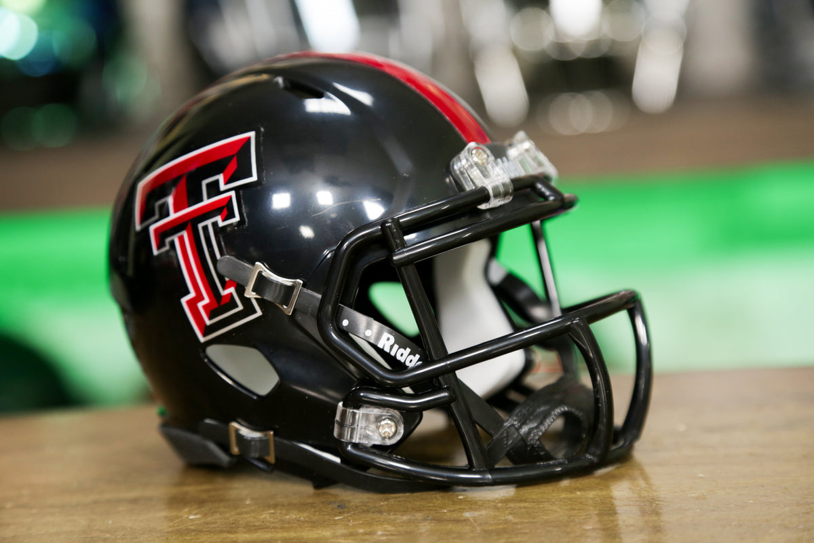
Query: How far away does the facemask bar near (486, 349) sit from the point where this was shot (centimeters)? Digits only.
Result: 32.7
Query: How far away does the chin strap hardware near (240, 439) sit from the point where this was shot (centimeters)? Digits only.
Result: 35.7
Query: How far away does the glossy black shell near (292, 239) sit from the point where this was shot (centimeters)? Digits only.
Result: 34.0
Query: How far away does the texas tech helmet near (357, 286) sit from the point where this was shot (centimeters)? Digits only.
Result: 33.8
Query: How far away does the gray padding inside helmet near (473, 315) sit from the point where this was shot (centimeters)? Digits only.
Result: 39.2
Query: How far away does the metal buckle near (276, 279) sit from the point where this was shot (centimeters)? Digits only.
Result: 33.8
